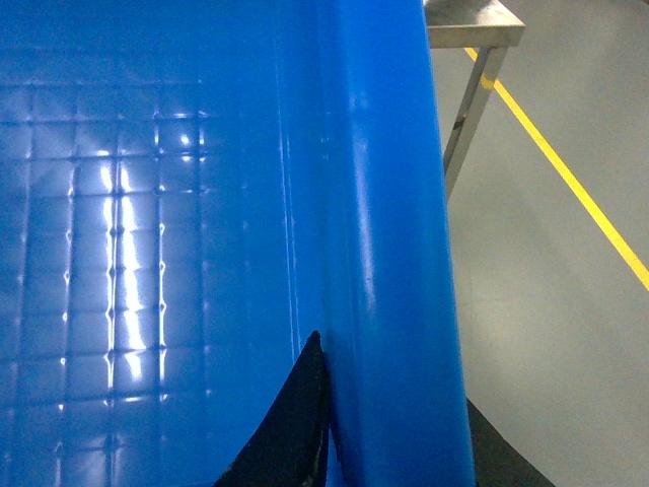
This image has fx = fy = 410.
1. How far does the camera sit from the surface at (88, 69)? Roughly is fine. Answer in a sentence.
The distance from the camera to the surface at (88, 69) is 23 cm.
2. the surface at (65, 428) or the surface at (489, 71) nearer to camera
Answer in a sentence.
Between the surface at (65, 428) and the surface at (489, 71), the one that comes first in depth is the surface at (65, 428).
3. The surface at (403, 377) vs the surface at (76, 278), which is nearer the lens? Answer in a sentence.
Of the surface at (403, 377) and the surface at (76, 278), the one in front from the camera's view is the surface at (403, 377).
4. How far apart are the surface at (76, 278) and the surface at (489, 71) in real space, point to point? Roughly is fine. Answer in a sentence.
distance from the surface at (76, 278) to the surface at (489, 71) is roughly 90 cm
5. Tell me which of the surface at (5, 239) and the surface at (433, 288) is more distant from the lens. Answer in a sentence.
Seen from the camera, of the surface at (5, 239) and the surface at (433, 288) the further one is the surface at (5, 239).
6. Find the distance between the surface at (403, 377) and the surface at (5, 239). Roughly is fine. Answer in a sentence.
From the surface at (403, 377) to the surface at (5, 239) it is 23 cm.
